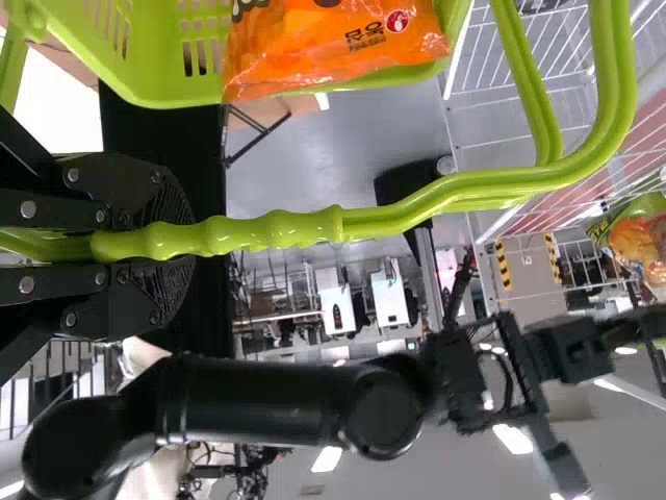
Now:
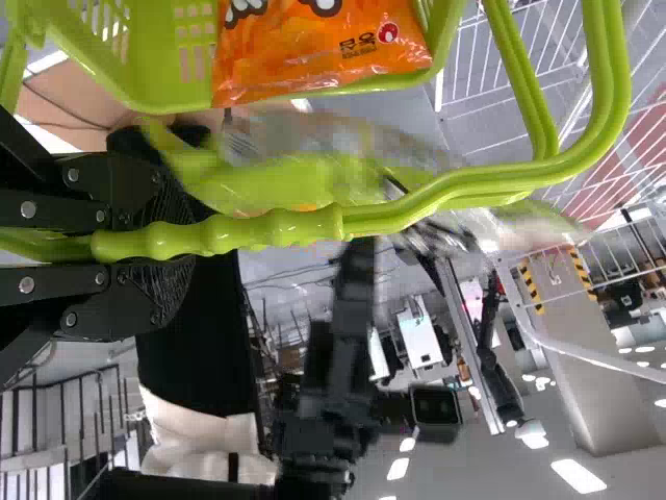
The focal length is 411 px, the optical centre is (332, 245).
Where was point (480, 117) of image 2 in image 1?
[485, 111]
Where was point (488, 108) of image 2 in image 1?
[495, 104]
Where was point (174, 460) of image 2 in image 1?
hidden
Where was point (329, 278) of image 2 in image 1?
hidden
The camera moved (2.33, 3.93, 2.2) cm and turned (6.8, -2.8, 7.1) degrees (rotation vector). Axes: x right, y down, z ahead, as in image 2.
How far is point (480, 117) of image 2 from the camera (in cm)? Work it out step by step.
In image 1: (485, 111)
Lens distortion: small
Corrected for the turn = (485, 111) rotated by (-6.8, 2.8, -7.1) degrees = (488, 143)
Parallax in y = 143 − 117 = 26 px
Pixels from centre = 143 − 245 = -102 px
Depth = (focal length × move down − pixels from centre × move ahead) / parallax = (411 × 3.93 − (-102) × 2.2) / 26 = (1615.23 − (-224.4)) / 26 = 1839.63 / 26 = 70.8 cm
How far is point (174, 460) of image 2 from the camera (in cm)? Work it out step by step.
In image 1: hidden, so can't triangulate
Estimated depth ≈ 119.3 cm
